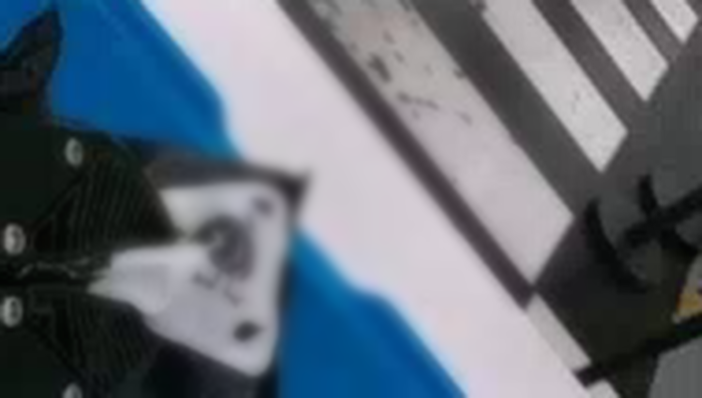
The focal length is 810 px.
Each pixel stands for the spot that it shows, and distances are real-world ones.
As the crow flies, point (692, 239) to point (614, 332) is 0.76 m.
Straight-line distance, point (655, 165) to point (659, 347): 1.37 m.
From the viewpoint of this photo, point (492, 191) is 2.00 m away.
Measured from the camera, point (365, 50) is 1.95 m away.
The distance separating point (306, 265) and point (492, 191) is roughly 1.75 m.
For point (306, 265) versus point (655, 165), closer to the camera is point (306, 265).
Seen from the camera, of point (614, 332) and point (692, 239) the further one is point (692, 239).
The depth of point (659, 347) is 1.58 m.
